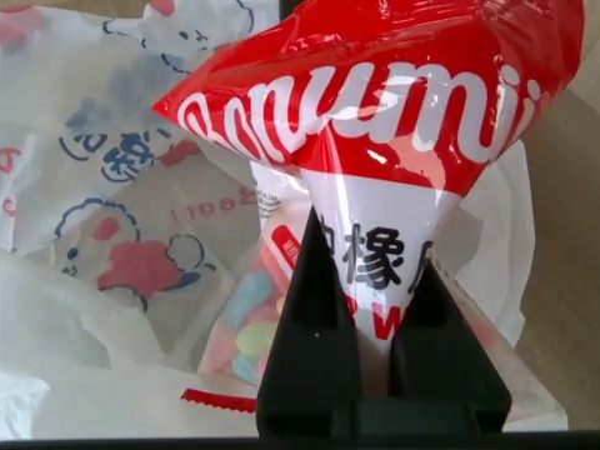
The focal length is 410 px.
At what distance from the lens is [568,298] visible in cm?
25.4

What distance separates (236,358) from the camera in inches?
5.33

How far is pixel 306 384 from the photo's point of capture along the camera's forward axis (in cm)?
6.5

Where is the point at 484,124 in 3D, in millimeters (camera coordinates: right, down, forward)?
(34, -18, 73)

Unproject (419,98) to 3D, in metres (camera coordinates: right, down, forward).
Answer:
(0.022, -0.023, 0.073)

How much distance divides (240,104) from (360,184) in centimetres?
4.0

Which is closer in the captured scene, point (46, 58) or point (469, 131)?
point (469, 131)

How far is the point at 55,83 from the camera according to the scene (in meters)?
0.228

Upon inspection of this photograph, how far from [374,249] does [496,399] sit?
0.098 feet

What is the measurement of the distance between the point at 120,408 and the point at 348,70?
0.115 metres

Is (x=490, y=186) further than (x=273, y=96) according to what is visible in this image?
Yes

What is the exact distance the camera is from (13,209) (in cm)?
21.6

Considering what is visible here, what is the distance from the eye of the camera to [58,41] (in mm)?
219

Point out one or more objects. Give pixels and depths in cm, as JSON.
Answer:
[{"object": "snack packet", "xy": [393, 86], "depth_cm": 7.4}]

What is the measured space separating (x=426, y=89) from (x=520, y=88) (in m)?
0.022

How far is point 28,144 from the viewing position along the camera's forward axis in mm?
224

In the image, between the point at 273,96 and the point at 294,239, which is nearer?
the point at 273,96

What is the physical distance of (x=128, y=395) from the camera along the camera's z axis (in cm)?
12.7
